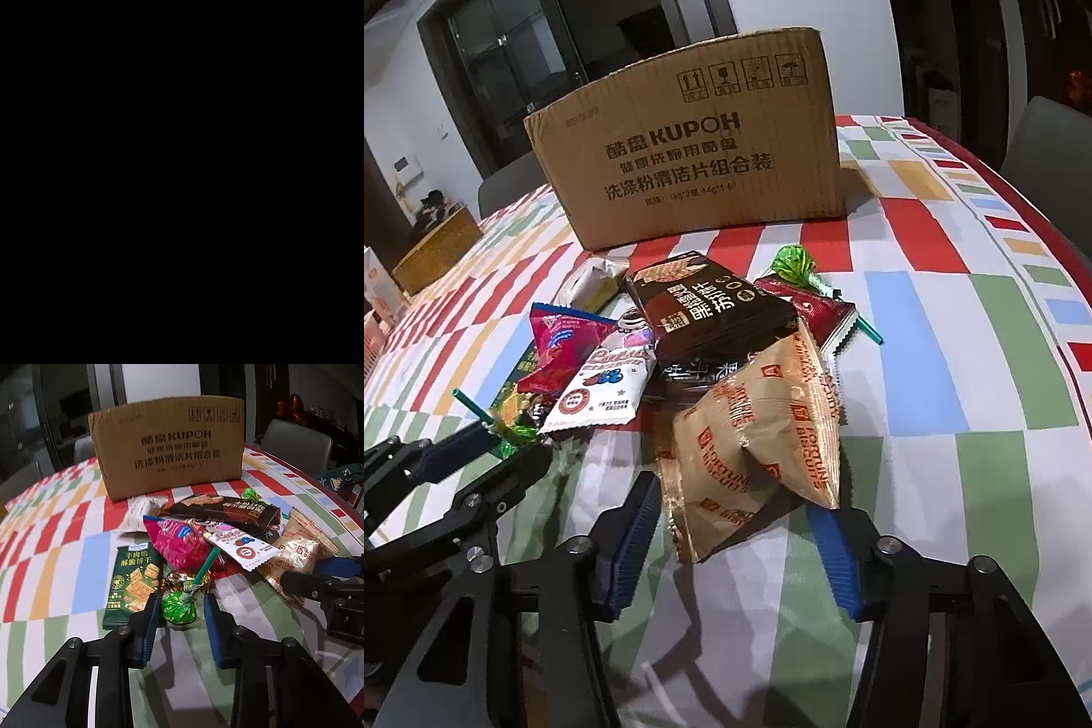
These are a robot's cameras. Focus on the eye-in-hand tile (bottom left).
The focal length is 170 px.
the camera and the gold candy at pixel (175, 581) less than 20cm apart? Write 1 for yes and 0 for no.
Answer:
1
